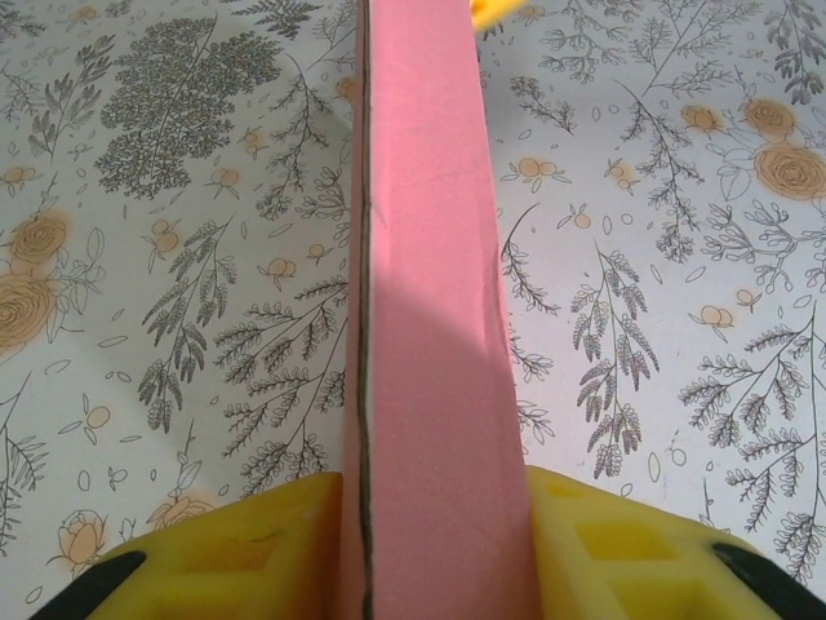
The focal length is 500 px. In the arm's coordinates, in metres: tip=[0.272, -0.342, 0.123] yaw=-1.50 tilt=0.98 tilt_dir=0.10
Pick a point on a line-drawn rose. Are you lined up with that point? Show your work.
Line-drawn rose: at (793, 171)
Spot straight below the gripper: (427, 494)
Error right in the image: about 0.194 m
Error up in the image: about 0.179 m
Image right, in the arm's axes = (cos(yaw), sin(yaw)) = (cos(-1.50), sin(-1.50)) = (0.071, -0.997)
Image up, in the arm's axes = (-sin(yaw), cos(yaw)) = (0.997, 0.071)
Move = error right * image right + error up * image up = 0.194 * (0.071, -0.997) + 0.179 * (0.997, 0.071) = (0.192, -0.181) m
Goal = tip + move = (0.272, -0.342) + (0.192, -0.181) = (0.464, -0.523) m
Length of the move = sqrt(0.192^2 + (-0.181)^2) = 0.264 m
Lined up (within 0.02 m)? 0.264 >= 0.02, so no
